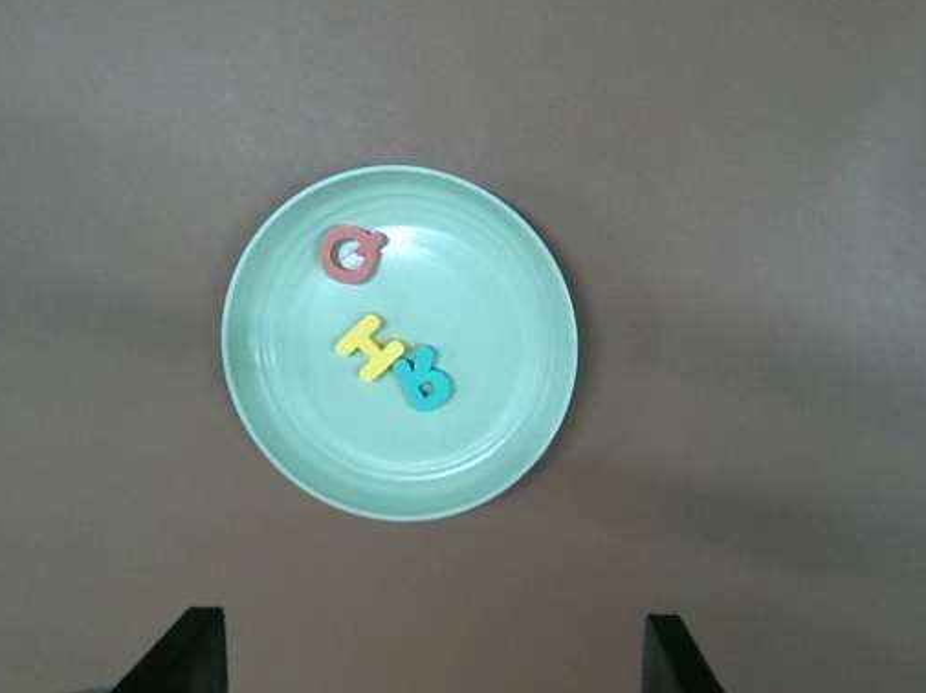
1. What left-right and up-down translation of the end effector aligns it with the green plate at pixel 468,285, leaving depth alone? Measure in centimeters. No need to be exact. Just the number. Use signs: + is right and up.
0, 9
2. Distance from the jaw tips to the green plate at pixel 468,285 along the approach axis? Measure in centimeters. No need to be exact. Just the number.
25
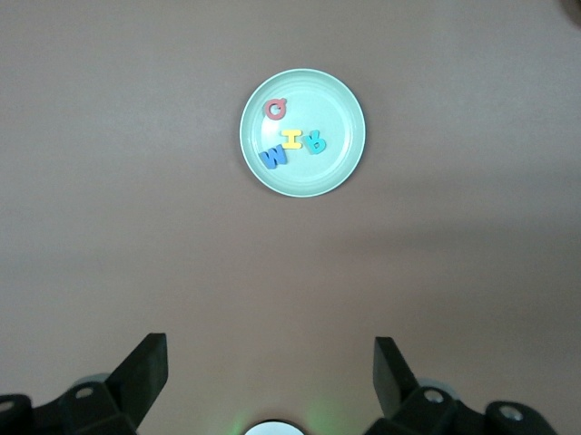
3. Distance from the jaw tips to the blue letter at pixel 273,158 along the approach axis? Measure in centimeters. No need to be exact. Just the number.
43
